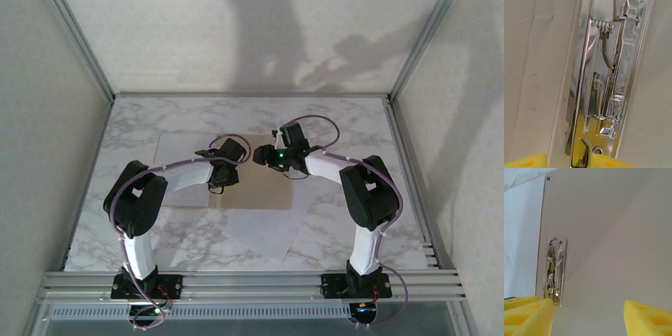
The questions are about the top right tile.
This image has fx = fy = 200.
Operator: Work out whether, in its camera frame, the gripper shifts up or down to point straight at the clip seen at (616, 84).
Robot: Looks like up.
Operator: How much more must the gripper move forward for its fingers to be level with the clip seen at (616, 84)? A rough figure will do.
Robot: It's 2 centimetres.
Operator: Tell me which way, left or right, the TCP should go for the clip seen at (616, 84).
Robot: That's right.
